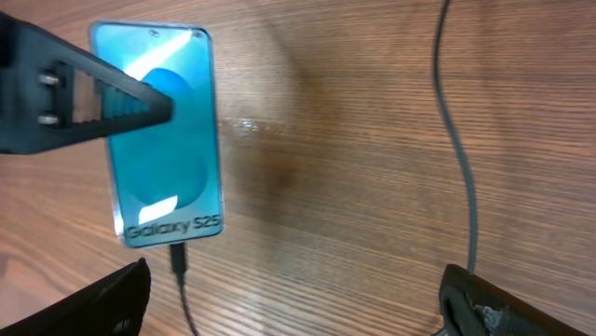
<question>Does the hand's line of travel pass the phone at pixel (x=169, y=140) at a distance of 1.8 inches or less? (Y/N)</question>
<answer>N</answer>
